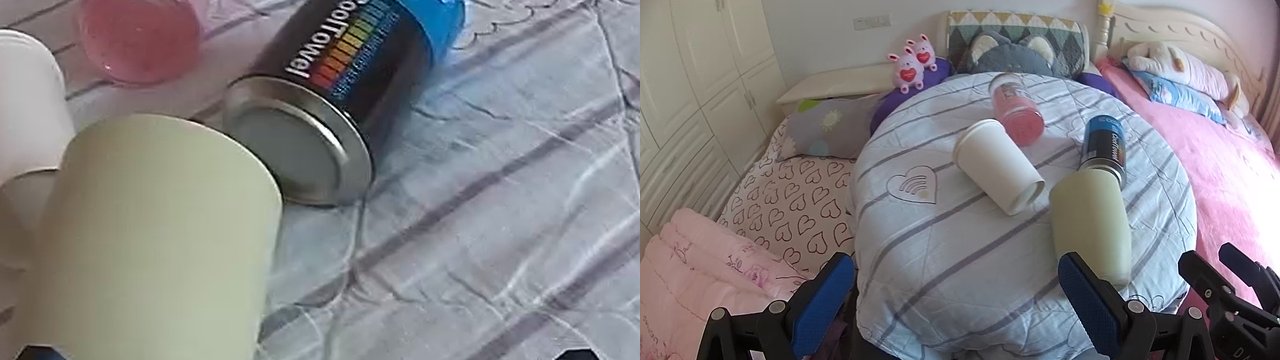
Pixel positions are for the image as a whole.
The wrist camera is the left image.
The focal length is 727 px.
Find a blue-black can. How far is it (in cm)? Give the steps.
Pixel: (354, 60)
Edges: (291, 15), (402, 116)
Size in the image = √((402 − 291)² + (116 − 15)²) = 150 px
Real size ≈ 5.8 cm
Depth = focal length × real size ÷ size in the image = 727 × 5.8 ÷ 150 = 28.1 cm
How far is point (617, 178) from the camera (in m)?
0.260
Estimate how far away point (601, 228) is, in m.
0.242
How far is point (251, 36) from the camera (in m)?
0.390
